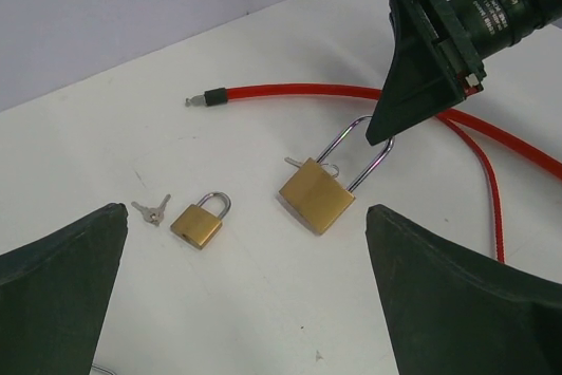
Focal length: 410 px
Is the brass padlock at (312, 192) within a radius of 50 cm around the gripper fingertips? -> yes
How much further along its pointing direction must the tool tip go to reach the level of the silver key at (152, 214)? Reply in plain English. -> The approach-axis offset between the TCP and the silver key at (152, 214) is 13.2 cm.
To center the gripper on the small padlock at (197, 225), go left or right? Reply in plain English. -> Compared with the jaws, the small padlock at (197, 225) is off to the left.
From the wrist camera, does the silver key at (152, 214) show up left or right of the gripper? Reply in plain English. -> To reach the silver key at (152, 214), the hand has to go left.
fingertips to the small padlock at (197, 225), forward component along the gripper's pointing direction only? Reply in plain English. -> Moving straight along its axis, the tool tip reaches the level of the small padlock at (197, 225) after 11.4 cm.
